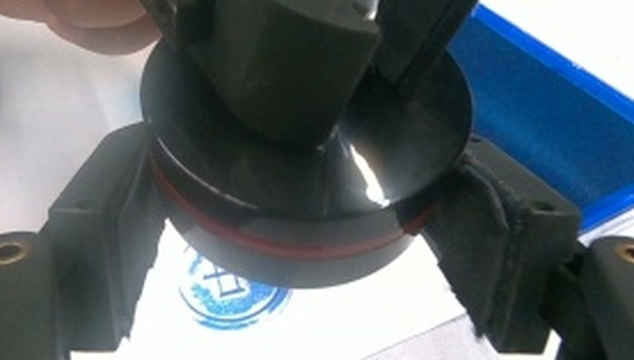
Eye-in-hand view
(1) Calculate the distance from the small white sheet at column 271, row 354 to point column 28, row 241. I need it in millimeters. No need to be exact.
Solution: 113
(2) How far is point column 78, row 189 located from point column 191, row 33 in millimeters? No need to be exact.
Solution: 30
(3) i need the depth for point column 28, row 241
I need it in millimeters. No need to be exact.
Solution: 65
(4) Distance, point column 85, row 299 to point column 495, row 232 in millimeters? No need to be exact.
Solution: 62
